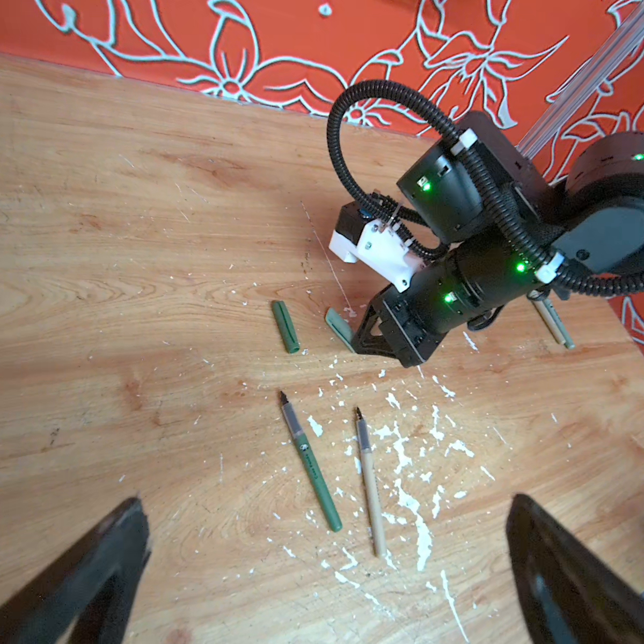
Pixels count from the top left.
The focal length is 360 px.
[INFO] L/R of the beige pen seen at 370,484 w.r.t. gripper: right
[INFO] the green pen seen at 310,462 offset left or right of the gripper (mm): left: 6
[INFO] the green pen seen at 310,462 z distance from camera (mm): 326
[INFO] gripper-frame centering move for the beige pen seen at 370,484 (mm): right: 48, down: 199
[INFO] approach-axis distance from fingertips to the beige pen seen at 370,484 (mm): 171
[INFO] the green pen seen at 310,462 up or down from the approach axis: down
